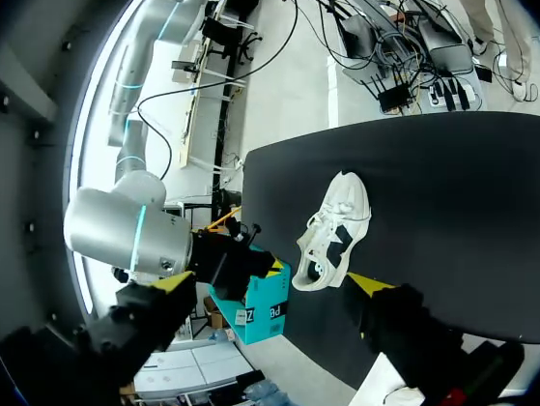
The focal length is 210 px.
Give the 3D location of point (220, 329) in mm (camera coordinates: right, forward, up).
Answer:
(-829, 2908, -2141)

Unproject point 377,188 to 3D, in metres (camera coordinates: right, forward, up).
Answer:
(0.230, 0.394, 0.033)

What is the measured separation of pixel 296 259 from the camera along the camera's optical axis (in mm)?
611

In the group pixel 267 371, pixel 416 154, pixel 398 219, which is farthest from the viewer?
pixel 267 371

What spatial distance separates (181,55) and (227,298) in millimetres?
3897

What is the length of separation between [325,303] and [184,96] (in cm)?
358.0

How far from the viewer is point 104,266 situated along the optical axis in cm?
237.7

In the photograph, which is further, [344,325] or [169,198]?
[169,198]

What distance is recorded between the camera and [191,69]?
2611mm

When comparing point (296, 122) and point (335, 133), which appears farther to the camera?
point (296, 122)

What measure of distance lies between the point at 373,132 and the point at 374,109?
38.56 inches

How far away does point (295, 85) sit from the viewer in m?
1.841

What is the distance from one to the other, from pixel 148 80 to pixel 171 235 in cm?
367.6

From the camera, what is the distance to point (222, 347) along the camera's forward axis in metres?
2.758

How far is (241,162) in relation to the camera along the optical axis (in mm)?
2759

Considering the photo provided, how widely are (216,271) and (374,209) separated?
0.337 m

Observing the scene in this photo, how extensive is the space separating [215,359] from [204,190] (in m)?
2.833

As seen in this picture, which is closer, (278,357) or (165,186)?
(278,357)

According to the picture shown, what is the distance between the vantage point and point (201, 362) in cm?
230.7

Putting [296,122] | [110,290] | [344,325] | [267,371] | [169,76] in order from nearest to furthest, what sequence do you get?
[344,325], [296,122], [267,371], [110,290], [169,76]

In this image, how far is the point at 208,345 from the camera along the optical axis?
273.0cm

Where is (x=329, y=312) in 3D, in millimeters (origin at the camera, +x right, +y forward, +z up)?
(164, 479, -297)

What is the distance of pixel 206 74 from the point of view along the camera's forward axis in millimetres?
2909
